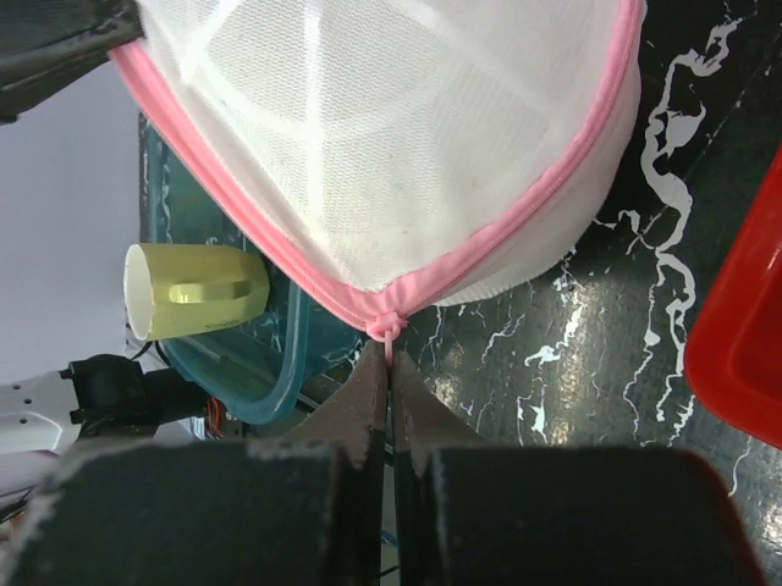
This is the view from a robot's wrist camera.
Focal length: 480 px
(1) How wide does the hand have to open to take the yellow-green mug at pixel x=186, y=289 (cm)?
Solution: About 7.7 centimetres.
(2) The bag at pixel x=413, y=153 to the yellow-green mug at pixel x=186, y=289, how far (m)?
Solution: About 0.296 metres.
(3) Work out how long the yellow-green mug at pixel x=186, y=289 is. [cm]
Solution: About 12.5 centimetres.
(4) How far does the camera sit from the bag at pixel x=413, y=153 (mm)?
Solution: About 119 millimetres.
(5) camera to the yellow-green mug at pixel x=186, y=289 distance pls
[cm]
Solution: About 36.3 centimetres.
